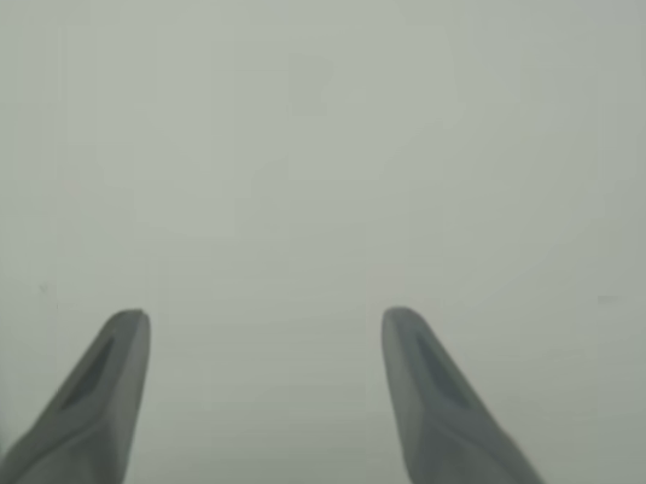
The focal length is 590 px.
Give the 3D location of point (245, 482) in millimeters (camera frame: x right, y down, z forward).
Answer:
(-84, 258, 609)

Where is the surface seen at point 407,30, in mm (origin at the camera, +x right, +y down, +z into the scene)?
(59, -153, 445)

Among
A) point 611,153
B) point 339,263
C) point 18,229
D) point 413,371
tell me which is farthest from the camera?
point 18,229

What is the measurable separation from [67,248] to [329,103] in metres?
0.313

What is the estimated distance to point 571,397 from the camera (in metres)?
0.482

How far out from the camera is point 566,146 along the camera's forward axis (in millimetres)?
435

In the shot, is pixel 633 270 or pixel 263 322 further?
pixel 263 322

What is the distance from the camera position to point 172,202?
54.0 centimetres

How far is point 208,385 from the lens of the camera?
0.587 m

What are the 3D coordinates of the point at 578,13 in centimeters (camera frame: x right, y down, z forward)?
(16.9, -15.1, 41.2)

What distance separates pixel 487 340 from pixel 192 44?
1.131 feet

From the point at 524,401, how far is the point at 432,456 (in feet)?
1.485

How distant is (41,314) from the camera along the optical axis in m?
0.627

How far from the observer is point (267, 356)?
557 mm

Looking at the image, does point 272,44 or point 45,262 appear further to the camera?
point 45,262

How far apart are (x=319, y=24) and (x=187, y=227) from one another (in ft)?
0.691

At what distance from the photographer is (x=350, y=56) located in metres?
0.460

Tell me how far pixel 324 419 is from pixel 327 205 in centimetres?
21.0

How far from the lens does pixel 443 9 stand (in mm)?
434

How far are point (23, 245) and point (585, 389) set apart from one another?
55.7 centimetres

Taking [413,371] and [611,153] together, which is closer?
[413,371]

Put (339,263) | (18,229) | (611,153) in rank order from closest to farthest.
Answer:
(611,153) → (339,263) → (18,229)

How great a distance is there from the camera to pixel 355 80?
0.464 meters
